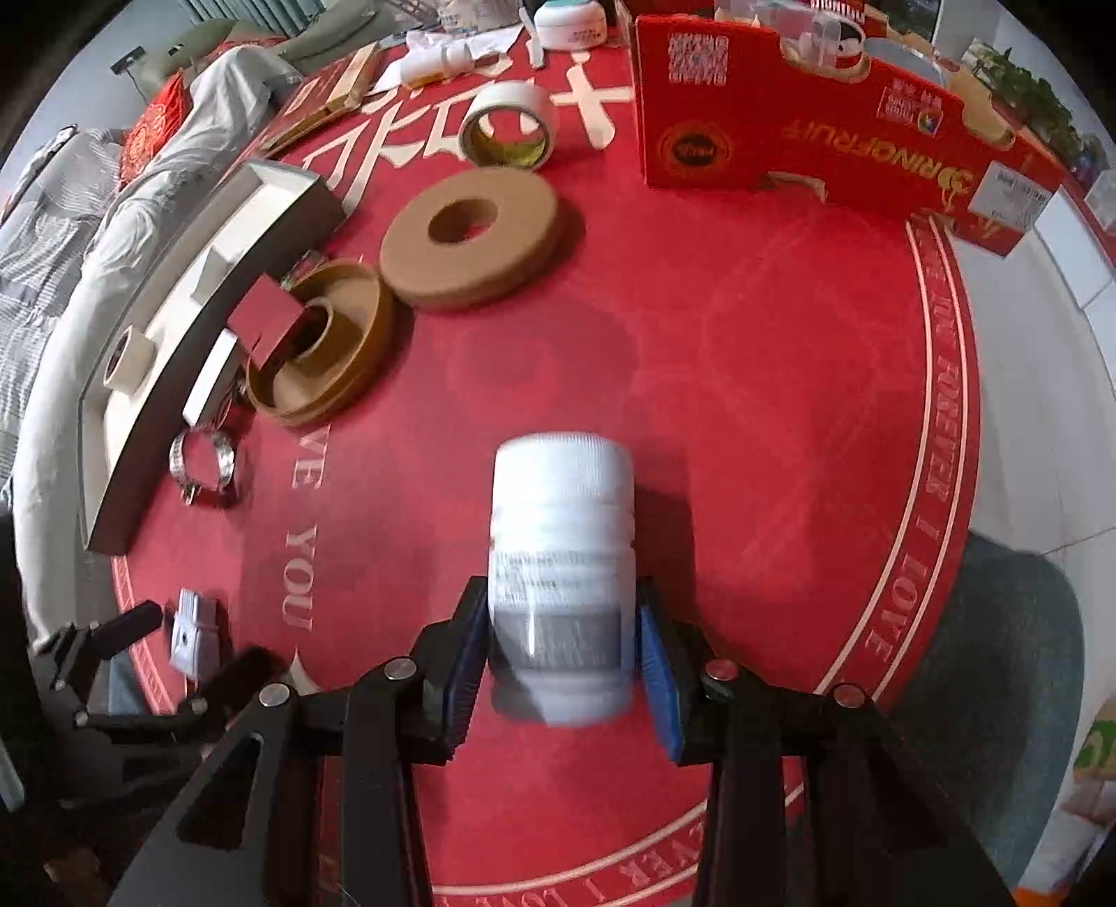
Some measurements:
| required jaw opening for the white pill bottle | 3.5 centimeters. |
| farther of the white pill bottle and the tape roll near 478,146 | The tape roll. |
| the tape roll near 478,146 to the white pill bottle near 563,524 straight line | 19.8 centimeters. |
